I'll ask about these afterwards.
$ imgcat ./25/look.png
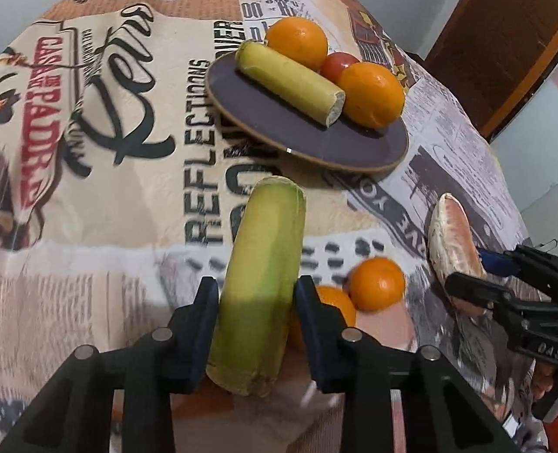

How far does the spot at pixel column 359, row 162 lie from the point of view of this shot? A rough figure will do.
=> approximately 195 mm
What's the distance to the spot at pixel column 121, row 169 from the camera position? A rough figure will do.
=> approximately 159 mm
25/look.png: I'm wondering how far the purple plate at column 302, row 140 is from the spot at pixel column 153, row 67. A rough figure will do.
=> approximately 173 mm
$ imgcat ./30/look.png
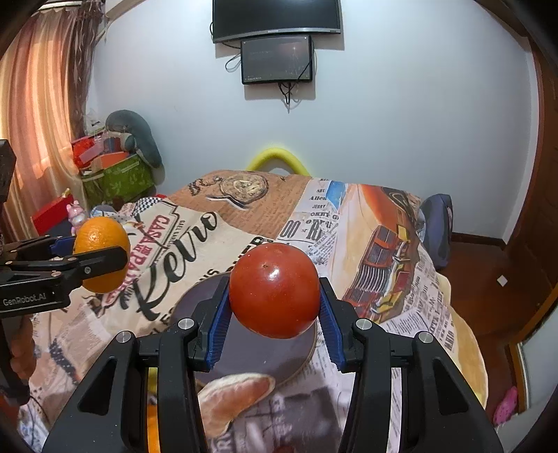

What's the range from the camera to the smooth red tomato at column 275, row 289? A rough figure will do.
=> approximately 88 mm
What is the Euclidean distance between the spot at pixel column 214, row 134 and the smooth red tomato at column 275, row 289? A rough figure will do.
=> approximately 1398 mm
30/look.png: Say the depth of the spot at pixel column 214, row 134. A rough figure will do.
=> approximately 1267 mm
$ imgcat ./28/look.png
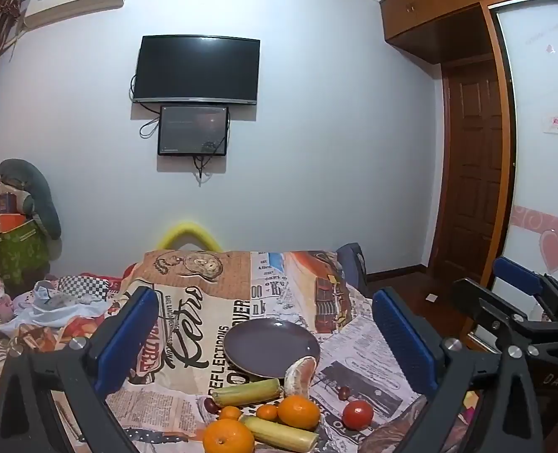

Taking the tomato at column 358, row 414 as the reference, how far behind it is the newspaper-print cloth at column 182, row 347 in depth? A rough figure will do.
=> approximately 159 mm
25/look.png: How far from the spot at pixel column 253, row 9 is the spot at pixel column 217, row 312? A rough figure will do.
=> approximately 425 mm
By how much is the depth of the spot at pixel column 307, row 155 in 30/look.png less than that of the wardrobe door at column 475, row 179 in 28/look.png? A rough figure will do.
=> 391 mm
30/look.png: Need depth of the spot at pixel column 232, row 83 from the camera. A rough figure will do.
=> approximately 1063 mm
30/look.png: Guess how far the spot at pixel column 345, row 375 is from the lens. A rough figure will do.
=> approximately 205 mm
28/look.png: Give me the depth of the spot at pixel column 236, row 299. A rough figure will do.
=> approximately 677 mm
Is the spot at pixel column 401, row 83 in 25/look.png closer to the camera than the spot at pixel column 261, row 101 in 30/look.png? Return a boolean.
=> true
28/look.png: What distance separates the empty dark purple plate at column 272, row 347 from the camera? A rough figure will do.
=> approximately 495 mm
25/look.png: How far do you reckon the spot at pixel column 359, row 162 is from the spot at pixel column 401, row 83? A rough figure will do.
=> approximately 226 mm
